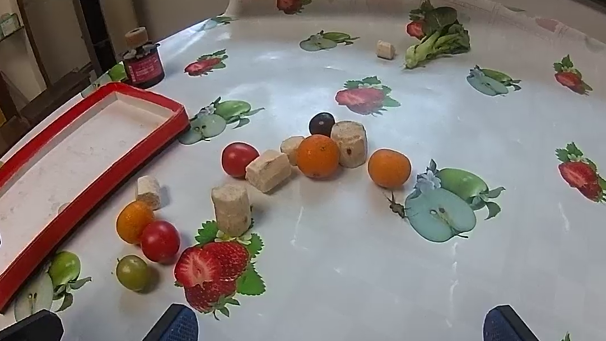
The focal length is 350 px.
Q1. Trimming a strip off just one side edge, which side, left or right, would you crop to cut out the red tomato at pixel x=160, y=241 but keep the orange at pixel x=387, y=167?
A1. left

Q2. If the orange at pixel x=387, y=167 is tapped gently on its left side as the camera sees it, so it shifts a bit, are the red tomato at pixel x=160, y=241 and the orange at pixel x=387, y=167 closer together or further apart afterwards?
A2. further apart

